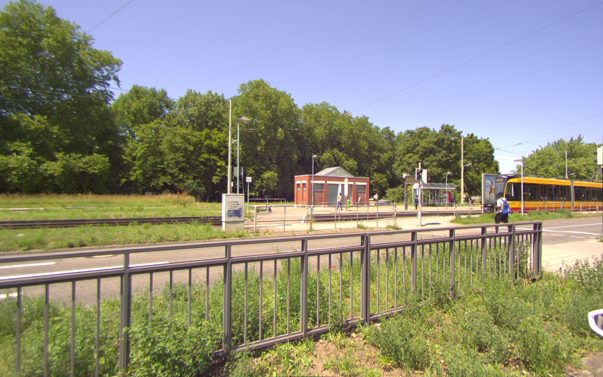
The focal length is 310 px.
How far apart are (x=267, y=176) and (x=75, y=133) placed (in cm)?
2809

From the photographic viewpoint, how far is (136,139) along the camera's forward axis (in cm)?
6506

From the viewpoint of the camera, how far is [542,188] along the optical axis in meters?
29.6

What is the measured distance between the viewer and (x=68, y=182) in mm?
35215

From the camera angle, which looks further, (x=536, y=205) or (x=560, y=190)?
(x=560, y=190)

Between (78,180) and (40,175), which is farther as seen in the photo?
(78,180)

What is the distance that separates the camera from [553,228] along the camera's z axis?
14254mm

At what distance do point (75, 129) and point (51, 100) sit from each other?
5.82m

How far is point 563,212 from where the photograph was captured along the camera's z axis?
24.3m

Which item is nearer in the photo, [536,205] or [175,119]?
[536,205]

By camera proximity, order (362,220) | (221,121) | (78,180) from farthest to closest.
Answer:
(221,121), (78,180), (362,220)

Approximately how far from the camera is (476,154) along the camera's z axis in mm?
65135

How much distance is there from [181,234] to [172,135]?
41.9 m

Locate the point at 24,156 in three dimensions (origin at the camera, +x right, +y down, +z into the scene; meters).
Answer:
(-28.23, -3.33, 31.26)

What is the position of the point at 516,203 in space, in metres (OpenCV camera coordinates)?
(18.64, 1.02, 27.08)

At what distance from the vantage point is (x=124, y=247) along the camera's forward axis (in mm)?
9068

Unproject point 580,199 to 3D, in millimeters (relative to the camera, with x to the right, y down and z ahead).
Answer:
(25715, 772, 28693)

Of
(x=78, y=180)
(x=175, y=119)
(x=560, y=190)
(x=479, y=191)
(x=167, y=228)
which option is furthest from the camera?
(x=175, y=119)

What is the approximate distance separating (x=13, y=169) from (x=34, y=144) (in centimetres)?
505

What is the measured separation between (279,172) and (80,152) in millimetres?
32065

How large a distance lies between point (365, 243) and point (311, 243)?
5.66ft

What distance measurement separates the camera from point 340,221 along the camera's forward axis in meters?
16.2

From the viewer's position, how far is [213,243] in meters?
10.0
